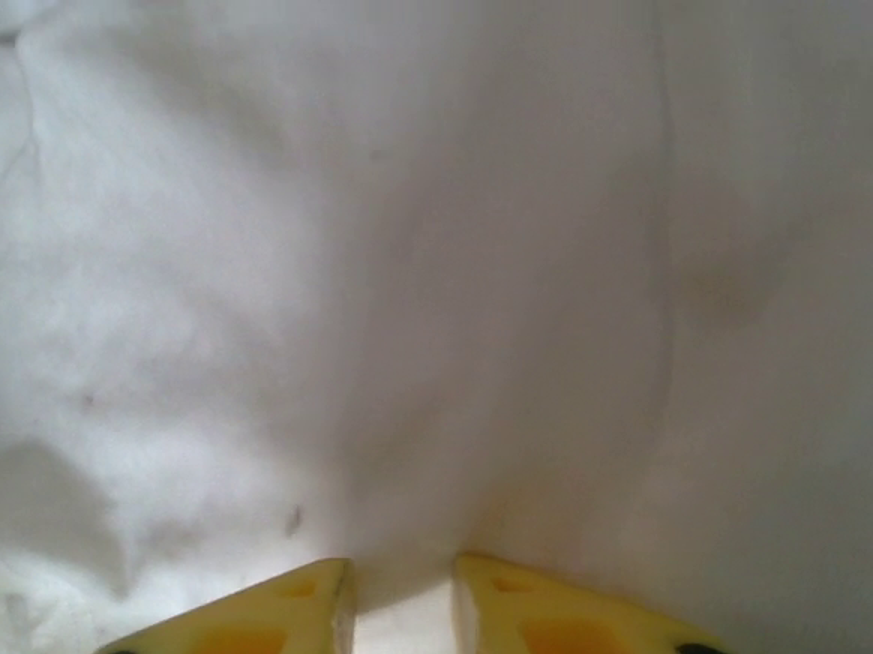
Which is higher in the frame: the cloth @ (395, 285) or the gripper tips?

the cloth @ (395, 285)

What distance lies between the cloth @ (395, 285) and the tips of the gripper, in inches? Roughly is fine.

around 2 in

